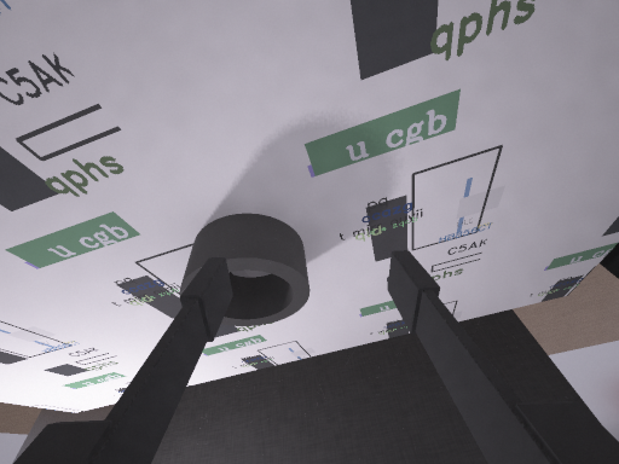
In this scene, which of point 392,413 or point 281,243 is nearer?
point 281,243

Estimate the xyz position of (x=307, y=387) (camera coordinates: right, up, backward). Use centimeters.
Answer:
(-0.5, -38.7, -60.3)

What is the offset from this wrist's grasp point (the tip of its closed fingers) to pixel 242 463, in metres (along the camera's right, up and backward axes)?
(-0.150, -0.494, -0.411)

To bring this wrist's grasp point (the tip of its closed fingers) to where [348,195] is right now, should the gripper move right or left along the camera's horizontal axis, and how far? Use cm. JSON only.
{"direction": "right", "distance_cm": 3.2}

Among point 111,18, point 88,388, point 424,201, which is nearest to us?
point 111,18

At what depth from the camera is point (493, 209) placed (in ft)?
0.769

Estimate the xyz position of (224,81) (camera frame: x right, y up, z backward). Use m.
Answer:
(-0.047, 0.084, -0.135)

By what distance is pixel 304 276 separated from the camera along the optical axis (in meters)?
0.193

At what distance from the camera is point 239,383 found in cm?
65.7

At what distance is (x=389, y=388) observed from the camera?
1.813 ft

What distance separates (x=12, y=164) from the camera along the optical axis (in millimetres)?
152

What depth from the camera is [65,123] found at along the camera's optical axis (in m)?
0.140

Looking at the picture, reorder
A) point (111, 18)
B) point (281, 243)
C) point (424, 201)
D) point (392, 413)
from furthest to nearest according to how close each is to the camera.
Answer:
point (392, 413) > point (424, 201) > point (281, 243) > point (111, 18)

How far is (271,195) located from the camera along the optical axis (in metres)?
0.191

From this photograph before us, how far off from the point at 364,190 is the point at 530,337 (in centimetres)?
62.2

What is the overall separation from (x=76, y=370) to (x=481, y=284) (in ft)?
2.024

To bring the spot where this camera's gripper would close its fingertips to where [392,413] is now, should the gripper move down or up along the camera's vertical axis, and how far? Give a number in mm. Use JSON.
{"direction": "down", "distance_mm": 369}

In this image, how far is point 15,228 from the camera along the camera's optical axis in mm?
185

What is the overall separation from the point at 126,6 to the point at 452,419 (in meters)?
0.716

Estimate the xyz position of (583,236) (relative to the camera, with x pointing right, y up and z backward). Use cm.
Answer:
(32.2, -0.5, -28.5)

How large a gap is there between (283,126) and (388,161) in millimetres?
83

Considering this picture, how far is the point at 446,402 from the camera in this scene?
0.508 metres

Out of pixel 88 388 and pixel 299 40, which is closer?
pixel 299 40

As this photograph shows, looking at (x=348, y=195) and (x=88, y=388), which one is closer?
(x=348, y=195)

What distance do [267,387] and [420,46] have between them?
730 millimetres

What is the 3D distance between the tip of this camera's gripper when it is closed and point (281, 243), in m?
0.067

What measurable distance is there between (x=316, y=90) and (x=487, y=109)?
4.68 inches
